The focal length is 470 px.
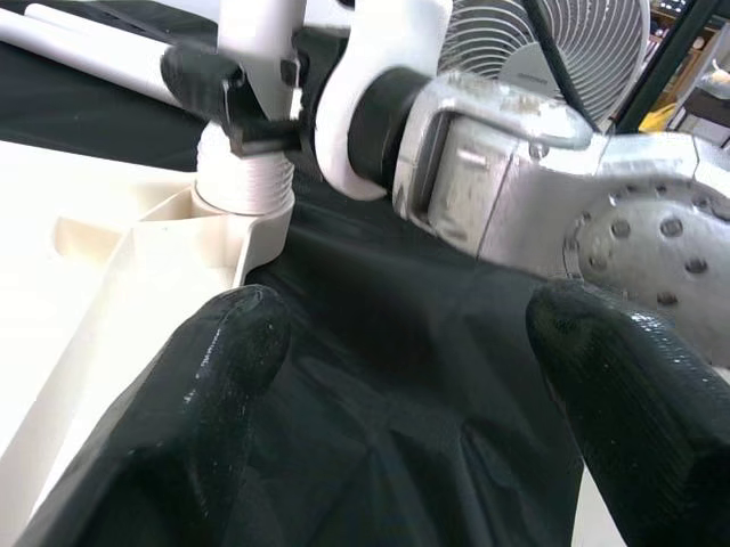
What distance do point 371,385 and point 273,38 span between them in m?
0.172

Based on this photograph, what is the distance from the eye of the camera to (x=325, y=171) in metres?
0.182

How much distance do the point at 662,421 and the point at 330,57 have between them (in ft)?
0.508

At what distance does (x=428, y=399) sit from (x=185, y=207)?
17.7 centimetres

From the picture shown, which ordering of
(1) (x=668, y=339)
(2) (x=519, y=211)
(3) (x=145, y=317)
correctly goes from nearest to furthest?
(1) (x=668, y=339) → (2) (x=519, y=211) → (3) (x=145, y=317)

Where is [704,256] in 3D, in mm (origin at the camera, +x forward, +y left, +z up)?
(130, -95, 5)

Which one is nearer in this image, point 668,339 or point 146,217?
point 668,339

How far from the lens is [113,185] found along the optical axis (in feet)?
0.884

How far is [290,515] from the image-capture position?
18.6cm

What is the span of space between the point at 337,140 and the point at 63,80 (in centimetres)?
35.9

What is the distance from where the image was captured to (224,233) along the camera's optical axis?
10.14 inches

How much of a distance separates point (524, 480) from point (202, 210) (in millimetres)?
227

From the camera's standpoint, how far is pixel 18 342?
191 mm

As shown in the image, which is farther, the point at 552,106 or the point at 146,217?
the point at 146,217

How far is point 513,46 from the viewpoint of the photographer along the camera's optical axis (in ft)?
1.545

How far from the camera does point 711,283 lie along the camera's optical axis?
131 millimetres

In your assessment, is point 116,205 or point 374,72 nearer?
point 374,72

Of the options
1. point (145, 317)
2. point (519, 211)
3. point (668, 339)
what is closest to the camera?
point (668, 339)

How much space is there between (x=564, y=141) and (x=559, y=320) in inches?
2.99

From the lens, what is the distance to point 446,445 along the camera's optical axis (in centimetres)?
23.5

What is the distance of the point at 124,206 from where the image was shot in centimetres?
27.2

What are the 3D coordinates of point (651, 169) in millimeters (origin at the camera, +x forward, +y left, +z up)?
(138, -85, 31)

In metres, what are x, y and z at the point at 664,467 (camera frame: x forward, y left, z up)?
(0.061, -0.039, -0.026)
